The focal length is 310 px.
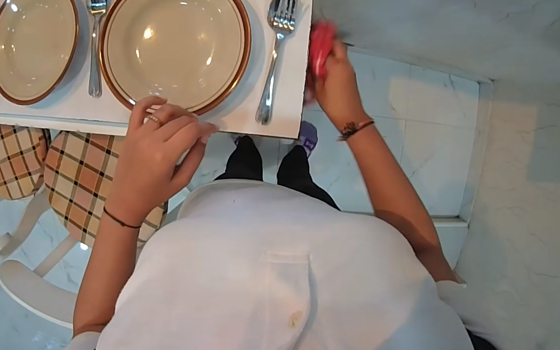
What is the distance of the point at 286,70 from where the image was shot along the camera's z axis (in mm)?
408

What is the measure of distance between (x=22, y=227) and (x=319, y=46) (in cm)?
83.6

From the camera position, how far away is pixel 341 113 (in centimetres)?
43.9

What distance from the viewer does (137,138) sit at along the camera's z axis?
29.2 centimetres

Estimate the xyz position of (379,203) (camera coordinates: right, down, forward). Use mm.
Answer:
(143, 42, 425)

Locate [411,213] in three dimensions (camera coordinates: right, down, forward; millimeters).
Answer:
(186, 57, 407)

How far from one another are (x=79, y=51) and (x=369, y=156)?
46.7 centimetres

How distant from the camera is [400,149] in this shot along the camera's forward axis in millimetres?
1481

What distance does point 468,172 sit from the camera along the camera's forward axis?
154.4 centimetres

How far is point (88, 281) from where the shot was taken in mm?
312

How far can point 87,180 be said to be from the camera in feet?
2.269

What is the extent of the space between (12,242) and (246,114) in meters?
0.657

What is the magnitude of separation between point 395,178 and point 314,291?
0.914ft

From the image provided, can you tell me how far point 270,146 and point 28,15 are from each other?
1.107m

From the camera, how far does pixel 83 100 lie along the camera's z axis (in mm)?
904

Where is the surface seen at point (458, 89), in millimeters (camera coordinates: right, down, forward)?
(965, -427, 1401)

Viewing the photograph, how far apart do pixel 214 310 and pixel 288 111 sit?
0.303 m

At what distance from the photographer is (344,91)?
435 mm
